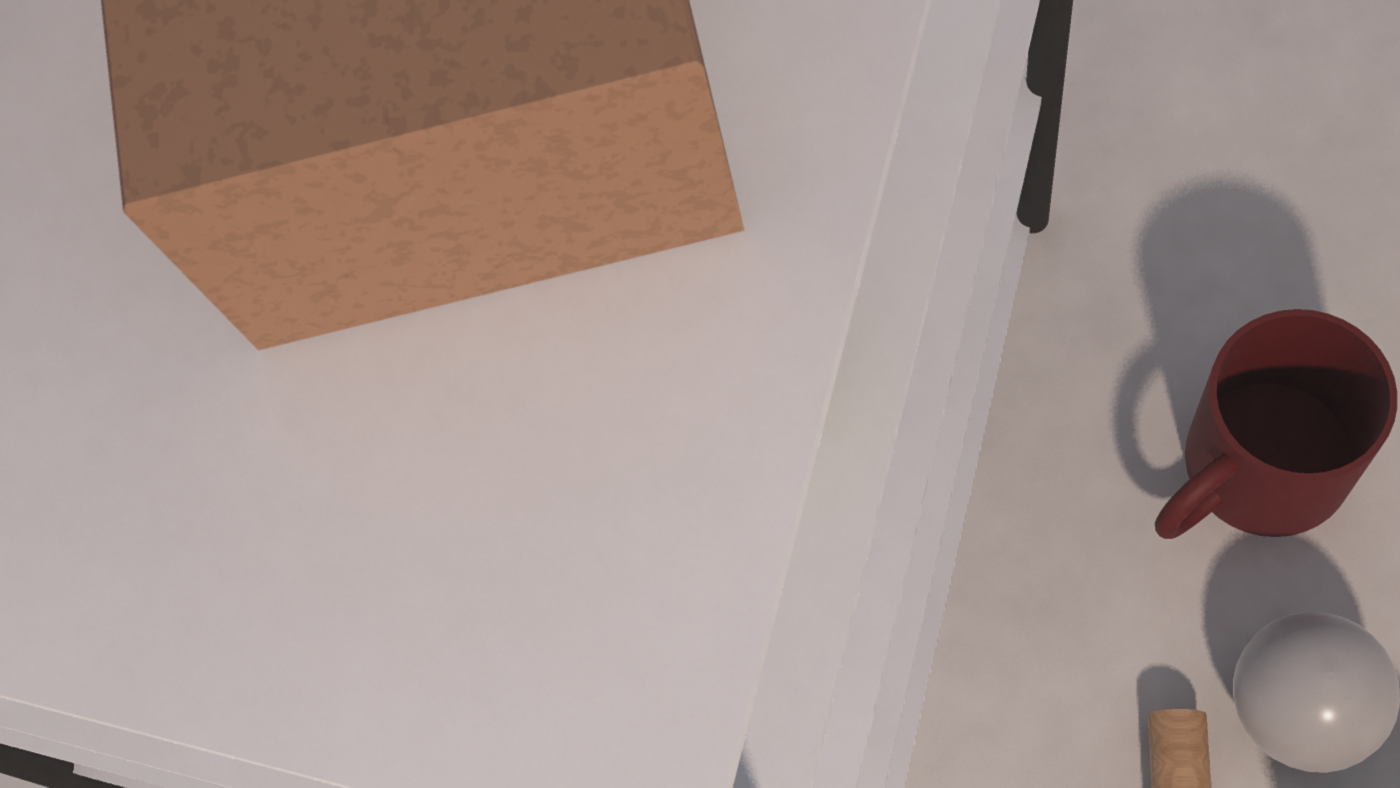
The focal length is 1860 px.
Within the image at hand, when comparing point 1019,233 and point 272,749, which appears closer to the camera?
point 272,749

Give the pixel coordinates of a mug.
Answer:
(1286, 420)

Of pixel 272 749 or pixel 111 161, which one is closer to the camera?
pixel 272 749

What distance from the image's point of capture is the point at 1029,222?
893 mm

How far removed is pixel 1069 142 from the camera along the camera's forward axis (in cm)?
91.7

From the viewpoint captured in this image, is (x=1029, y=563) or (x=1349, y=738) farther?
(x=1029, y=563)

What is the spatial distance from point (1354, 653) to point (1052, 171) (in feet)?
0.82

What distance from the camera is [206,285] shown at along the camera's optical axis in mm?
318

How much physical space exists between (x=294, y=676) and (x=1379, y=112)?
727 mm

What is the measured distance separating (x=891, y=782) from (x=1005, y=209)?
256mm

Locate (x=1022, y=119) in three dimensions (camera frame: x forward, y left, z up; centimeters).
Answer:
(77.4, -13.4, 11.4)

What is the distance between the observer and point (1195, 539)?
843mm

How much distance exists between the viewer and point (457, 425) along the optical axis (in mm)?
337

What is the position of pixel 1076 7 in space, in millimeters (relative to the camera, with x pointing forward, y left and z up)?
(942, -191, 196)

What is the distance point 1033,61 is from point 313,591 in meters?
0.50

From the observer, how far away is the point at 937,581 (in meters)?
0.84

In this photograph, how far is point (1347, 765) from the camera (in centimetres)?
76.5

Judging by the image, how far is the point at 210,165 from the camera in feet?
0.95
